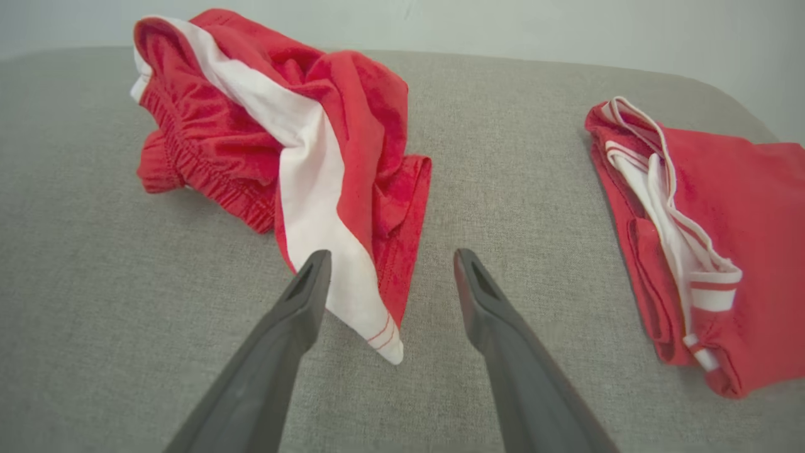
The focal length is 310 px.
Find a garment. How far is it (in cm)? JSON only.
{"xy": [280, 115], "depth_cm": 14.0}
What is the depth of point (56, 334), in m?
0.157
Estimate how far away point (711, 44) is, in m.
0.429
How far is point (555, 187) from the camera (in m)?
0.207
